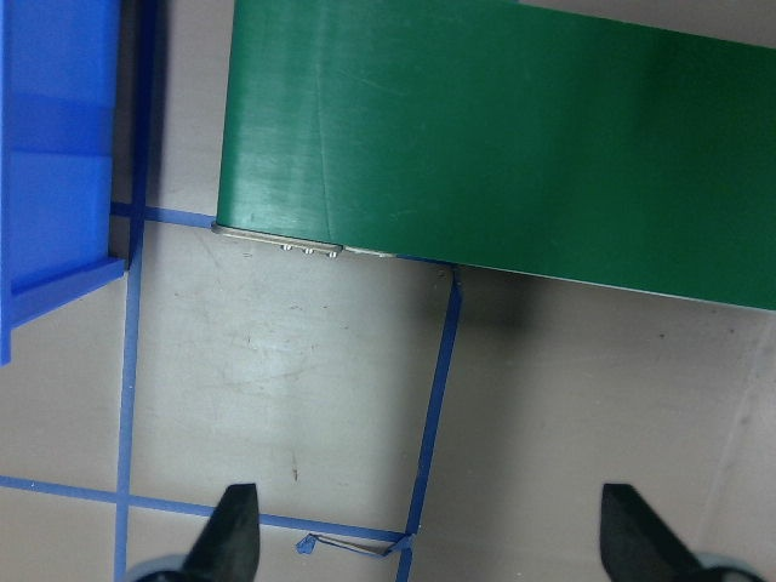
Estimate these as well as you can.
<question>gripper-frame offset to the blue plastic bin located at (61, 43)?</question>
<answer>left: 7.7 inches, up: 7.1 inches, forward: 6.7 inches</answer>
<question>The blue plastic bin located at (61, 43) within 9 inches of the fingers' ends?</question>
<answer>no</answer>
